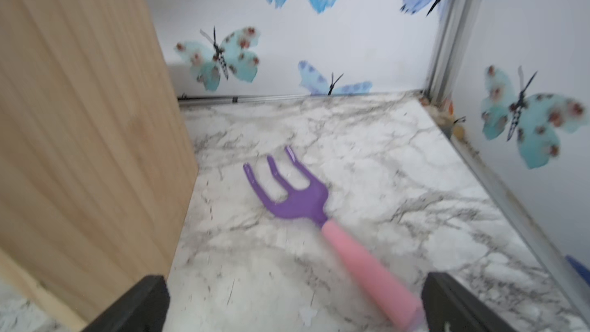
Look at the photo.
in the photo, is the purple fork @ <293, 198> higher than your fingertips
Yes.
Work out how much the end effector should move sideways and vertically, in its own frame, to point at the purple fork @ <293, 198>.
It's 0.2 in to the right and 4.3 in down in the gripper's frame.
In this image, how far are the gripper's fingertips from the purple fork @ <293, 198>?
8.5 in, roughly.
